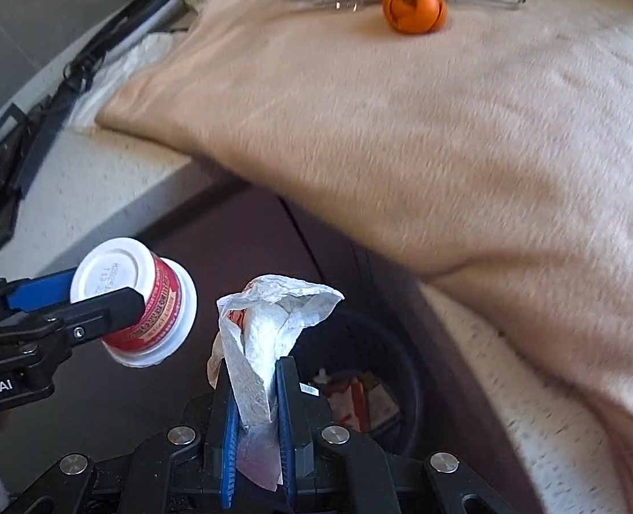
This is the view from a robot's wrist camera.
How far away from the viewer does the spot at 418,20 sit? 0.204 meters
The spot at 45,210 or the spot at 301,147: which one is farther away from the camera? The spot at 45,210
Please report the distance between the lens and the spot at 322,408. 0.089 meters
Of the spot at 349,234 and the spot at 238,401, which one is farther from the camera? The spot at 349,234
